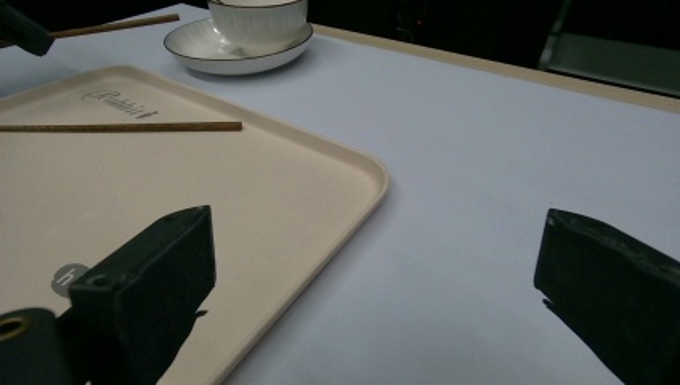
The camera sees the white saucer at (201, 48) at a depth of 429 mm.
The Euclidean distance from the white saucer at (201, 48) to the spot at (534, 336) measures 447 mm.
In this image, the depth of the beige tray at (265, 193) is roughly 251 mm.
